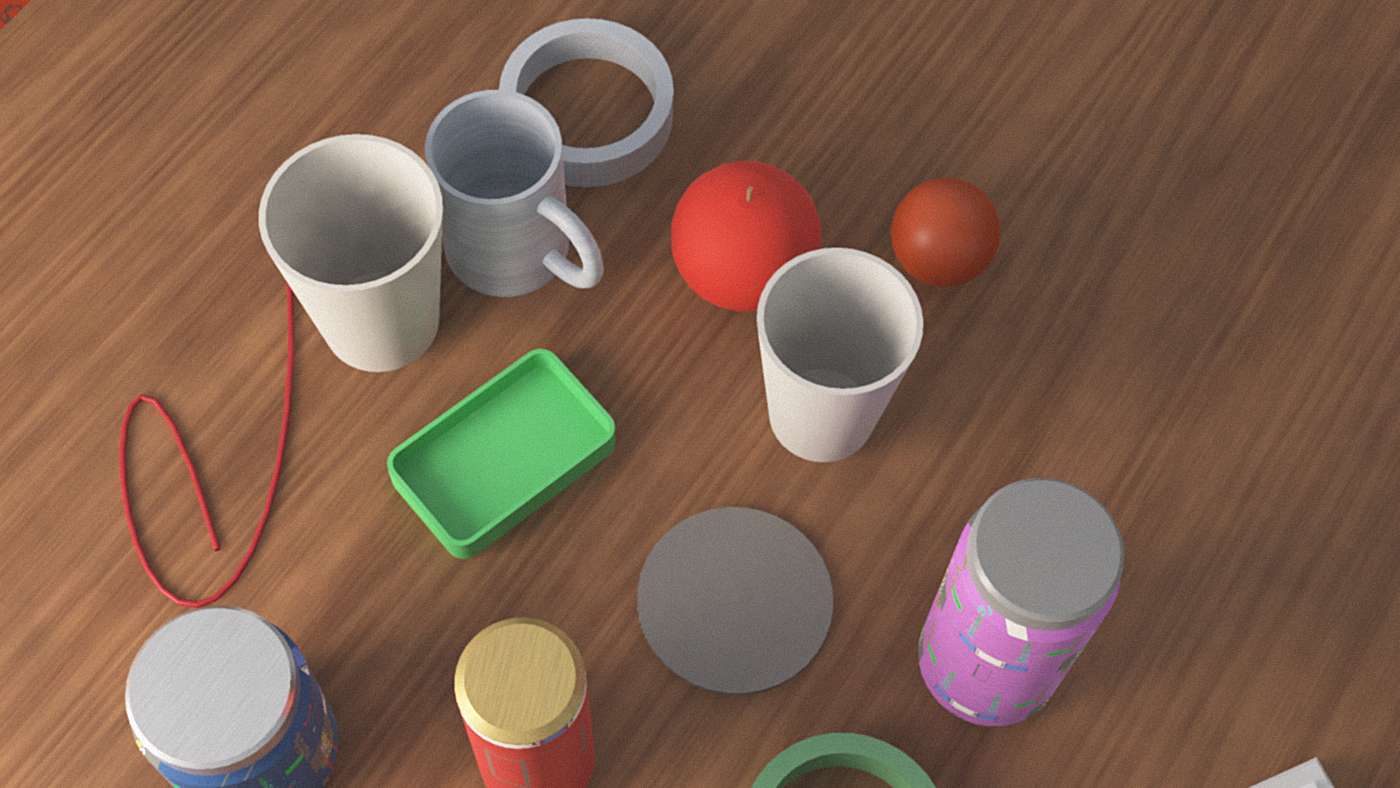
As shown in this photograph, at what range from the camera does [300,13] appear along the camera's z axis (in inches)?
41.35

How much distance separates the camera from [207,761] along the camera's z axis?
759 mm

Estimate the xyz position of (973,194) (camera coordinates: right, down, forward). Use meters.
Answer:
(0.140, -0.102, 0.945)

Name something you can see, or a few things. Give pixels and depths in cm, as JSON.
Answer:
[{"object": "coaster", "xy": [734, 601], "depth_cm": 89.9}]

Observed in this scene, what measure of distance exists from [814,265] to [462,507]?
0.697 ft

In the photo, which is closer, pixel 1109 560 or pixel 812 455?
pixel 1109 560

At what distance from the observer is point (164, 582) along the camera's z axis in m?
0.901

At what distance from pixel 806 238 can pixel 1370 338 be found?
308 mm

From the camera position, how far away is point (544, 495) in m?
0.915

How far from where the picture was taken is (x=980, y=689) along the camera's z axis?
0.830 m

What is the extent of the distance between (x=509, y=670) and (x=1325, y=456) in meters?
0.450

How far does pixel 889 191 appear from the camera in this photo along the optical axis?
100.8 centimetres

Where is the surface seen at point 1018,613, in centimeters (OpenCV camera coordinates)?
(12.8, 8.8, 74.6)

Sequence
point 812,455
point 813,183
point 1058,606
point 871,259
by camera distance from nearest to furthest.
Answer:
1. point 1058,606
2. point 871,259
3. point 812,455
4. point 813,183

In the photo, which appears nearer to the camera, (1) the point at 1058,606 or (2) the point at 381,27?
(1) the point at 1058,606

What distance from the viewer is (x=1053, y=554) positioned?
755mm

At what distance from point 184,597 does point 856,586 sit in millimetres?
327

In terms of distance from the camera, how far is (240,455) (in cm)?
93.1
